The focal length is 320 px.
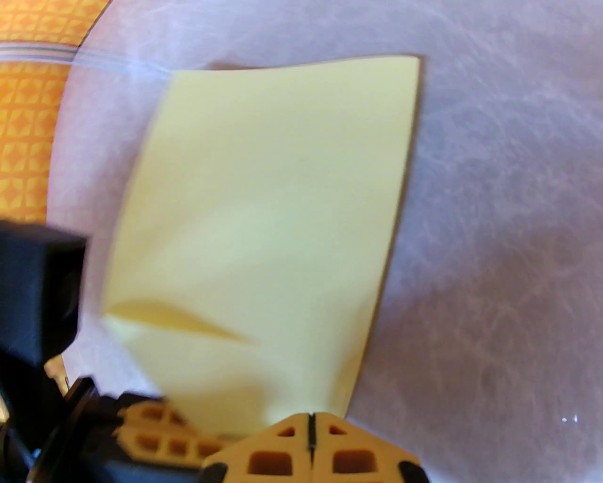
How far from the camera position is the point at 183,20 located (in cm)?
13.9

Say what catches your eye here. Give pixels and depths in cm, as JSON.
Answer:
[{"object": "paper", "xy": [264, 212], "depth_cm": 10.0}]

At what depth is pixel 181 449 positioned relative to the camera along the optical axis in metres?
0.095

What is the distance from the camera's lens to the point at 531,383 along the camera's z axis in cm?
6.3

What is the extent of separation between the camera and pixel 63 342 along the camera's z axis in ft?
0.283

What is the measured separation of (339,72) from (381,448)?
110 millimetres

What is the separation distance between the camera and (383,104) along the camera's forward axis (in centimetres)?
8.1

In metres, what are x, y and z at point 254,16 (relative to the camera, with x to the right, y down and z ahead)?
(-0.024, -0.109, 0.107)

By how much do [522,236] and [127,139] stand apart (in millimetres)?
223

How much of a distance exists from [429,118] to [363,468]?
0.318ft

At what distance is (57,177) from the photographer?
1.165 ft

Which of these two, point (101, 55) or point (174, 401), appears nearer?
point (174, 401)

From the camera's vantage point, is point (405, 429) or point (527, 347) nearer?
point (527, 347)

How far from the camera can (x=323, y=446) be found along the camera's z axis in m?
0.069

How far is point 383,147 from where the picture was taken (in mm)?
83

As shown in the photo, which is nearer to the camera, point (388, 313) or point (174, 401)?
point (388, 313)

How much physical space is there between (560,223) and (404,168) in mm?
45

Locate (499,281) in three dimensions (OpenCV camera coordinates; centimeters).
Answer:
(4.8, 0.6, 6.8)
